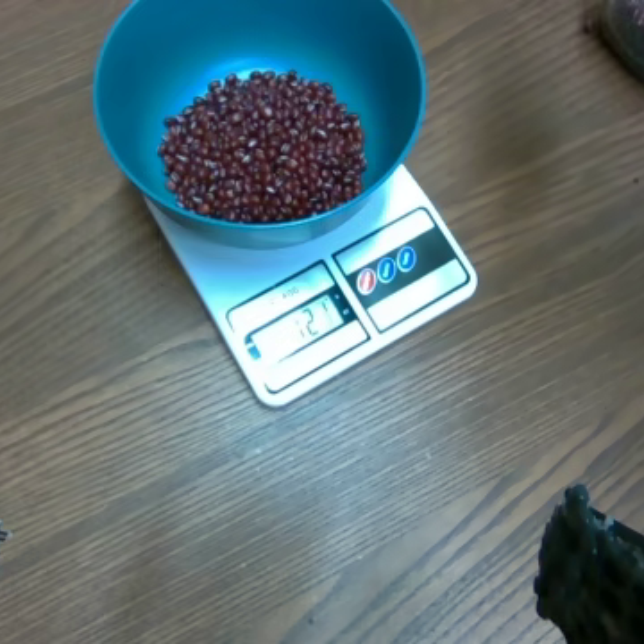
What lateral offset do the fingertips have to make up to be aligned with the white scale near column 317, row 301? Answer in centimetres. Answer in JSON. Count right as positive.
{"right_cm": 2.3}
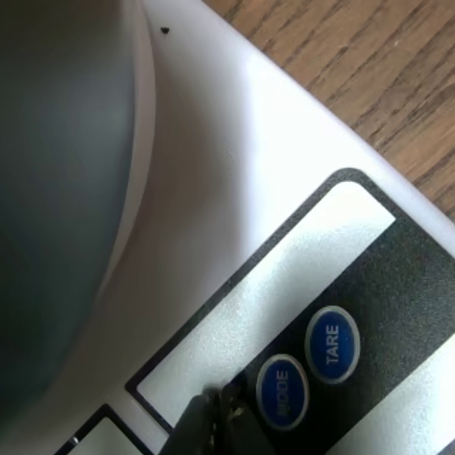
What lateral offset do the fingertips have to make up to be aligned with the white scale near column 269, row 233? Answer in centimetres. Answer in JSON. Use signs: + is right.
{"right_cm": 1.0}
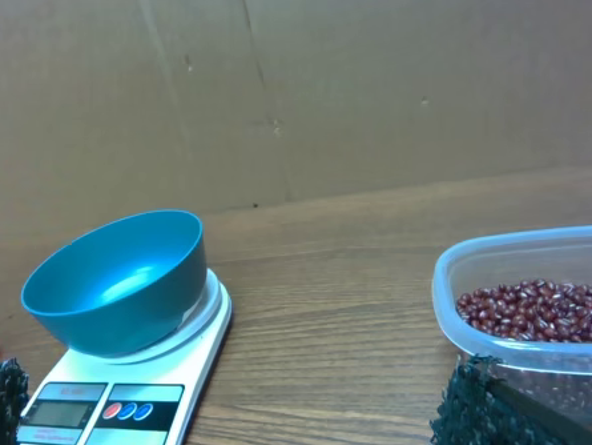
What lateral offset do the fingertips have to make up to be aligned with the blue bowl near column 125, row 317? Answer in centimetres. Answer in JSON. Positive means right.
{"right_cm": -8.6}
